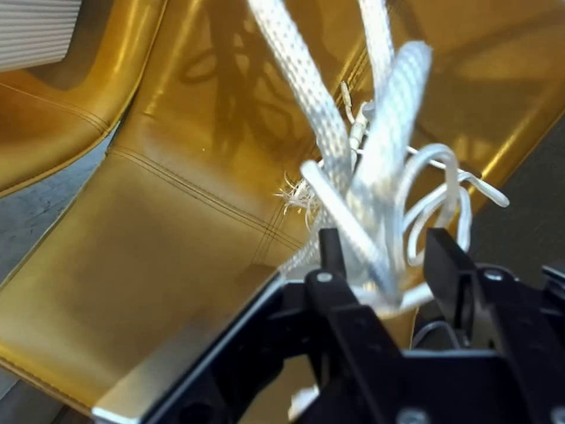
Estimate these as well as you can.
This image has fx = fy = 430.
Question: What depth would a depth sensor at the camera report for the basket near (x=24, y=35)? Give it in inches. Round it. Number only.
Answer: 16

Question: Find the depth of the spot at pixel (x=445, y=266). Give it in inches. Round it. Number only.
Answer: 6

Question: Guess how far the spot at pixel (x=504, y=228) is from the lens. Give it in inches. Round it. Number only.
Answer: 52

Question: What's the spatial distance between the spot at pixel (x=268, y=348) and the basket near (x=24, y=35)? Give it in inches. Round it. Number only.
Answer: 17

Question: Camera distance of the spot at pixel (x=268, y=348)? Give it in inches. Round it. Number only.
Answer: 5

